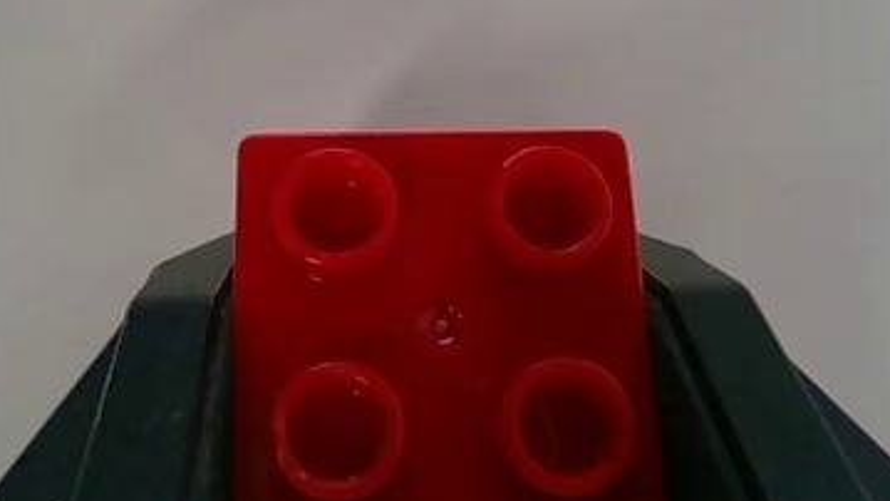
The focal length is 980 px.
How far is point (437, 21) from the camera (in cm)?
14.3
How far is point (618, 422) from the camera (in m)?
0.070
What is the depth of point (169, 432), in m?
0.063
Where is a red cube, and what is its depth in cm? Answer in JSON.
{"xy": [442, 313], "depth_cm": 7.5}
